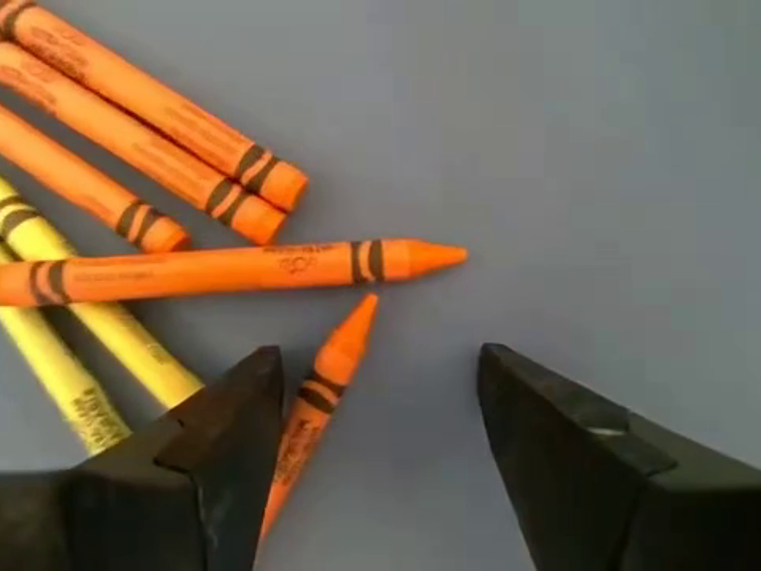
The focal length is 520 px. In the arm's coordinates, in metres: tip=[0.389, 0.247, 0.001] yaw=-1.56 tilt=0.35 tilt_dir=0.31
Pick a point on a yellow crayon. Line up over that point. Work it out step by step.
Yellow crayon: at (35, 240)
Where the gripper would land: (388, 371)
Gap right in the image ≈ -0.073 m
Gap up in the image ≈ 0.027 m
Image right, in the arm's axes = (cos(yaw), sin(yaw)) = (cos(-1.56), sin(-1.56)) = (0.011, -1.000)
Image up, in the arm's axes = (-sin(yaw), cos(yaw)) = (1.000, 0.011)
Move = gap right × image right + gap up × image up = -0.073 × (0.011, -1.000) + 0.027 × (1.000, 0.011) = (0.026, 0.073) m
Goal = tip + move = (0.389, 0.247) + (0.026, 0.073) = (0.415, 0.320) m
Distance to move = √(0.026² + 0.073²) = 0.077 m
Lined up already (within 0.02 m)? 0.077 ≥ 0.02, so no
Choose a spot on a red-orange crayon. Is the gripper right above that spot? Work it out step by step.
Red-orange crayon: at (198, 272)
Where the gripper would land: (388, 371)
Gap right in the image ≈ -0.037 m
Gap up in the image ≈ 0.020 m
Image right, in the arm's axes = (cos(yaw), sin(yaw)) = (cos(-1.56), sin(-1.56)) = (0.011, -1.000)
Image up, in the arm's axes = (-sin(yaw), cos(yaw)) = (1.000, 0.011)
Move = gap right × image right + gap up × image up = -0.037 × (0.011, -1.000) + 0.020 × (1.000, 0.011) = (0.020, 0.037) m
Goal = tip + move = (0.389, 0.247) + (0.020, 0.037) = (0.409, 0.284) m
Distance to move = √(0.020² + 0.037²) = 0.042 m
Lined up (within 0.02 m)? 0.042 ≥ 0.02, so no
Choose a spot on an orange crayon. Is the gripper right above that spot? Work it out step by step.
Orange crayon: at (81, 57)
Where the gripper would land: (388, 371)
Gap right in the image ≈ -0.063 m
Gap up in the image ≈ 0.065 m
Image right, in the arm's axes = (cos(yaw), sin(yaw)) = (cos(-1.56), sin(-1.56)) = (0.011, -1.000)
Image up, in the arm's axes = (-sin(yaw), cos(yaw)) = (1.000, 0.011)
Move = gap right × image right + gap up × image up = -0.063 × (0.011, -1.000) + 0.065 × (1.000, 0.011) = (0.064, 0.064) m
Goal = tip + move = (0.389, 0.247) + (0.064, 0.064) = (0.453, 0.311) m
Distance to move = √(0.064² + 0.064²) = 0.091 m
Lined up (within 0.02 m)? 0.091 ≥ 0.02, so no
